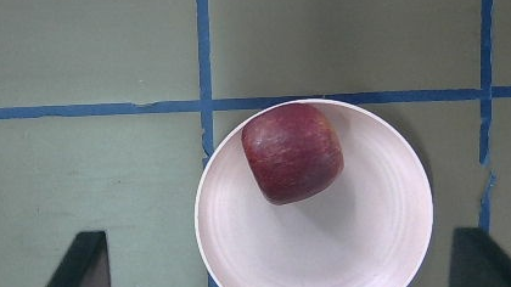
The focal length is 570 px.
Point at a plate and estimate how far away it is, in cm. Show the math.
Location: (315, 264)
Opposite edges: (203, 260), (425, 173)
Apparent size = √((425 − 203)² + (260 − 173)²) = 238 px
Actual size ≈ 19.8 cm
Distance = focal length × actual size ÷ apparent size = 570 × 19.8 ÷ 238 = 47.4 cm
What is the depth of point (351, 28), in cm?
48.4
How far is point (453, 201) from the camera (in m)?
0.501
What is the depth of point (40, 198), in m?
0.499
